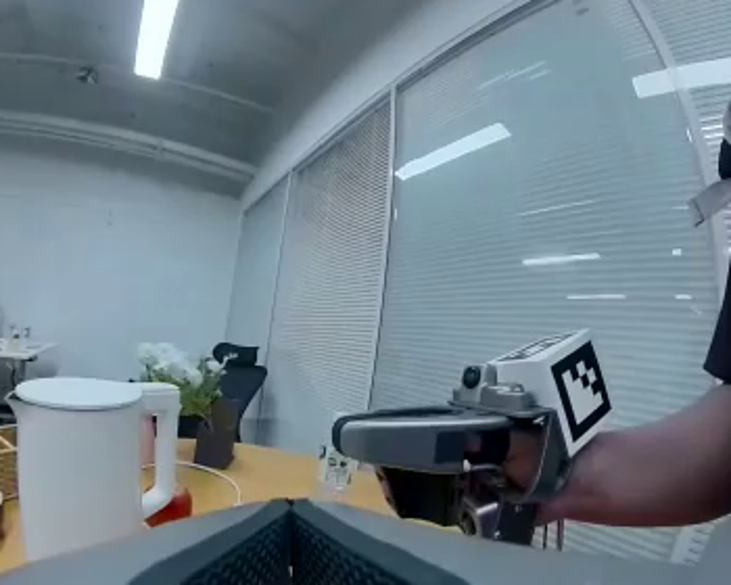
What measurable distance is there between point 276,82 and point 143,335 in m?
2.914

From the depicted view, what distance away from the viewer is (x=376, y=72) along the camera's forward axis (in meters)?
1.744

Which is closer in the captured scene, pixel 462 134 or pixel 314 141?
pixel 462 134

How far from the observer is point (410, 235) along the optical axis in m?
1.350

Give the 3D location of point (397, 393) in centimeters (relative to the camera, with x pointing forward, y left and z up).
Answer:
(120.8, -13.5, -39.1)

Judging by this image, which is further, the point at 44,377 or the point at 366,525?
the point at 44,377

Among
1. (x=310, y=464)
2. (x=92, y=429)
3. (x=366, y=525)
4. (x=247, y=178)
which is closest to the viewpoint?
(x=366, y=525)

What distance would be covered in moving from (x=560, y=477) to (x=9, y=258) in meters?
3.839

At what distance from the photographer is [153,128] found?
2677 millimetres

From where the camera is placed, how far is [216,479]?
1.820 ft

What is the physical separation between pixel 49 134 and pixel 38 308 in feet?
5.551

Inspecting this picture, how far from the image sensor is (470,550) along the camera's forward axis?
0.201 feet

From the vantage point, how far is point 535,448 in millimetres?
174

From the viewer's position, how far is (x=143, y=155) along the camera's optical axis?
2.553 metres

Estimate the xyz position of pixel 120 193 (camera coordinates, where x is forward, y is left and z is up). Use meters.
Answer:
(2.627, 2.454, 1.145)

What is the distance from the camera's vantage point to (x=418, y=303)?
123.9 cm

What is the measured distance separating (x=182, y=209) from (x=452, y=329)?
3131mm

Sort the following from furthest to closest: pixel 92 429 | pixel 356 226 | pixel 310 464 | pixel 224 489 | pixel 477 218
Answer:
pixel 356 226
pixel 477 218
pixel 310 464
pixel 224 489
pixel 92 429

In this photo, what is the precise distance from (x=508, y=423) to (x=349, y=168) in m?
1.809

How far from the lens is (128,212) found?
104.82 inches

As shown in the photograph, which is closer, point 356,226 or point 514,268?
point 514,268

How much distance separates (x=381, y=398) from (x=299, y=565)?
1244 mm

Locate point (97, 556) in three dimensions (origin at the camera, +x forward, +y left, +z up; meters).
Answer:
(0.039, 0.058, -0.060)
